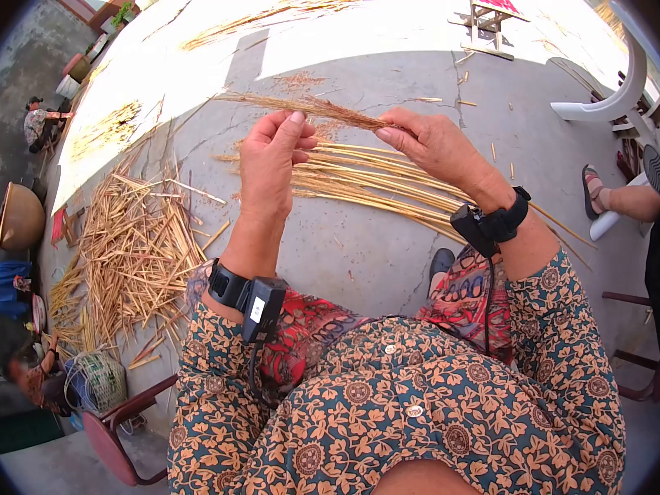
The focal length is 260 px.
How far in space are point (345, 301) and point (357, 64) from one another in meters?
0.89

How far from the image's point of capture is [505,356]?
0.30 m

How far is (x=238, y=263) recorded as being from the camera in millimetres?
245

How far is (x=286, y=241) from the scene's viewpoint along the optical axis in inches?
30.43

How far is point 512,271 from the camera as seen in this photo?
24.4 centimetres

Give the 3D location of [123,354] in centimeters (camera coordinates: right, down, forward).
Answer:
(-98.6, 50.1, 83.0)

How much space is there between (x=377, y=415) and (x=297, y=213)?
64.3 centimetres

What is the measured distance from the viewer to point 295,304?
0.40 meters

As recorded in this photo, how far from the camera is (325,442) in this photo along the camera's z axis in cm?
16.3

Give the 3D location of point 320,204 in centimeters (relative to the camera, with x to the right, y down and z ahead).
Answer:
(-2.8, -13.0, 76.1)

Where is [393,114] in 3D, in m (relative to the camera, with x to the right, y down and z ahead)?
(0.068, -0.143, 0.239)

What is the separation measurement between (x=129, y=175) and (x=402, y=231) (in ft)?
4.01

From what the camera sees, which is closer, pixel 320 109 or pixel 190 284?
pixel 320 109

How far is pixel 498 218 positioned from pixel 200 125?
1.09 meters

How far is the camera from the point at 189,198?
33.11 inches

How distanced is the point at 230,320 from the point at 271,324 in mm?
48

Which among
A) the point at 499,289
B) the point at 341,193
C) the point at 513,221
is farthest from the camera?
the point at 341,193

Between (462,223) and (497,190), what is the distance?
0.07m

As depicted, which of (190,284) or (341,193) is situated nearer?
(190,284)

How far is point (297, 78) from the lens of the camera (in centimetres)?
84.0

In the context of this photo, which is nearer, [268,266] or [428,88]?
[268,266]

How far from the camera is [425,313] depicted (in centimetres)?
44.7

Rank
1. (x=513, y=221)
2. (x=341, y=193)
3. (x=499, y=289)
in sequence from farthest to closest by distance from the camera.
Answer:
(x=341, y=193)
(x=499, y=289)
(x=513, y=221)
